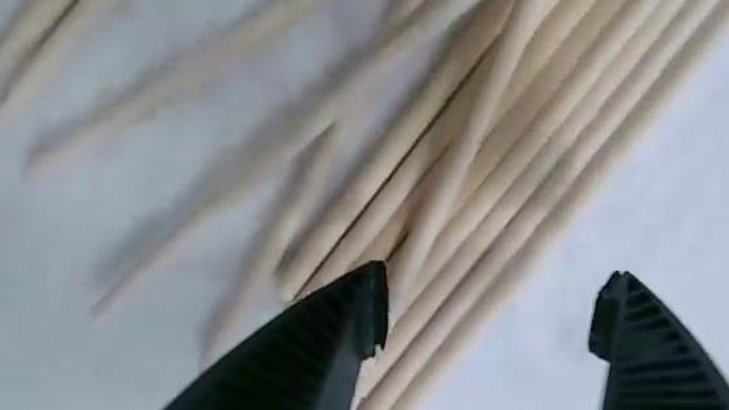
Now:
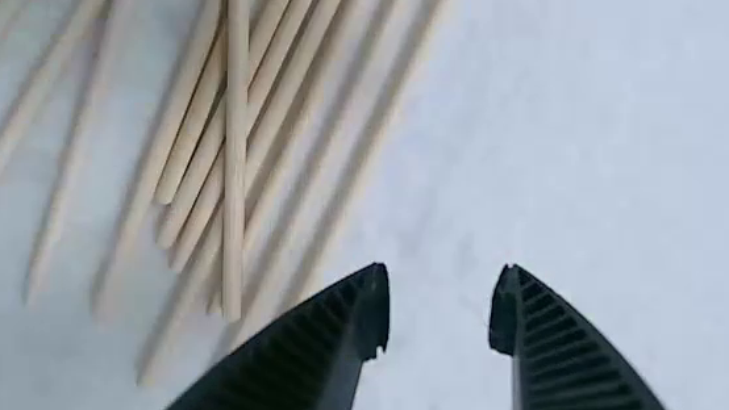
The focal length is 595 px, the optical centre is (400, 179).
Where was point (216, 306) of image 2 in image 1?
hidden
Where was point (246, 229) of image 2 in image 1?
hidden
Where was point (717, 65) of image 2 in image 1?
out of view
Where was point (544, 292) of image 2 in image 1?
on the gripper
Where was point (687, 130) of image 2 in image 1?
out of view
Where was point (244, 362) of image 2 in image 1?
on the gripper
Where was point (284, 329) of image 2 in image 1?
on the gripper
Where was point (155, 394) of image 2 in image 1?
out of view
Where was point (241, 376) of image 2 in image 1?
on the gripper
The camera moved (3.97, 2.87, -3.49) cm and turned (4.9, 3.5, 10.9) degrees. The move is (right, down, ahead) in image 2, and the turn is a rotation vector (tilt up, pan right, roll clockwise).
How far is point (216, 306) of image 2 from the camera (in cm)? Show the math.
Match in image 1: hidden, so can't triangulate
Depth by eye ~ 19.8 cm
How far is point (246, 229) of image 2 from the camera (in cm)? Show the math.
Match in image 1: hidden, so can't triangulate
Depth by eye ~ 19.2 cm
